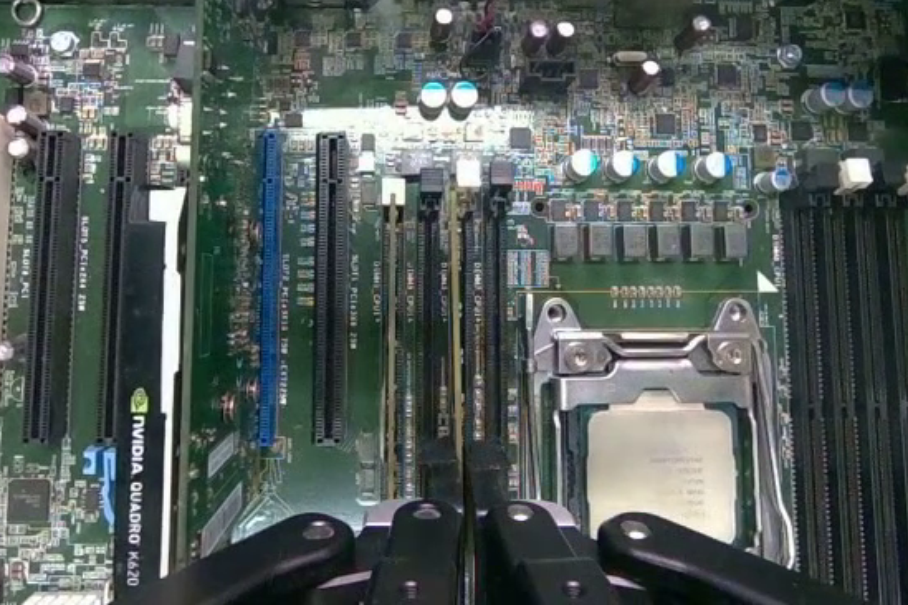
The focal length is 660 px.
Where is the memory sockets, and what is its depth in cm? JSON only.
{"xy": [425, 323], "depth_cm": 19.4}
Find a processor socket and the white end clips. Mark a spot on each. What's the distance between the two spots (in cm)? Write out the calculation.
Processor socket: at (659, 448), depth ≈ 18.8 cm
White end clips: at (470, 172), depth ≈ 18.4 cm
Difference in the image plane ≈ 9.7 cm
Depth difference = 18.8 - 18.4 = 0.4 cm
Straight-line distance = √(difference in the image plane² + depth difference²) = √(9.7² + 0.4²) = 9.7 cm
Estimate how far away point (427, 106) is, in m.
0.20
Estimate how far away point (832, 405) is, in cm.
19.7
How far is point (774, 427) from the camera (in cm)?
19.7
